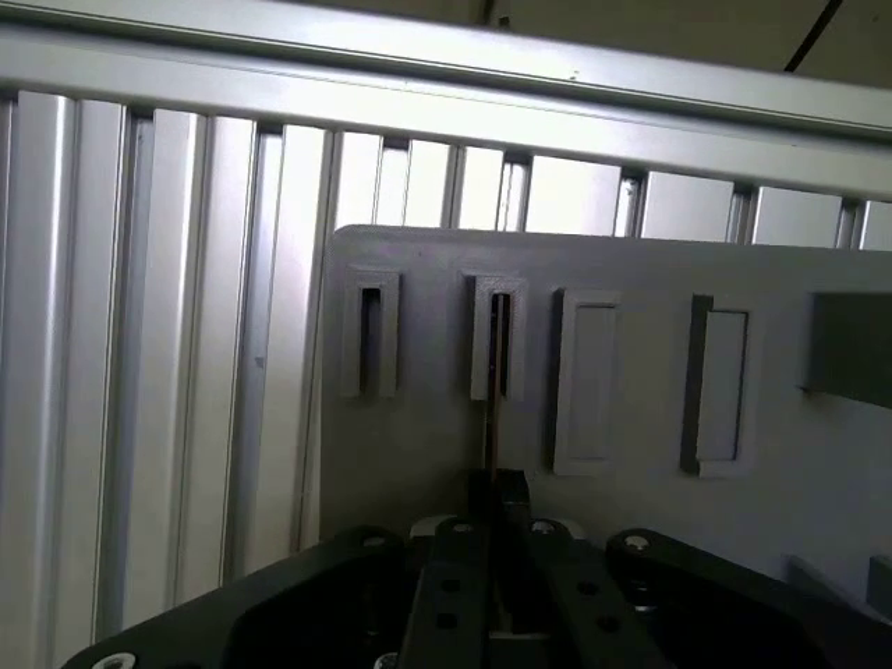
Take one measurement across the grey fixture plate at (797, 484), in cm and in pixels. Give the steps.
True span ≈ 9.8 cm
Edges: (601, 540), (617, 238)
Apparent span = √((617 − 601)² + (540 − 238)²) = 302 px
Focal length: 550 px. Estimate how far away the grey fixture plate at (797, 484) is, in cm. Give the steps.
Depth = focal length × true span ÷ apparent span = 550 × 9.8 ÷ 302 = 17.8 cm
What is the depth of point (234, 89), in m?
0.168
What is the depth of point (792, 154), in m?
0.183
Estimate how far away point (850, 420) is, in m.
0.185
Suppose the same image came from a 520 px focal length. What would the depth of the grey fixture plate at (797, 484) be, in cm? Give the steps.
Depth = focal length × true span ÷ apparent span = 520 × 9.8 ÷ 302 = 16.9 cm
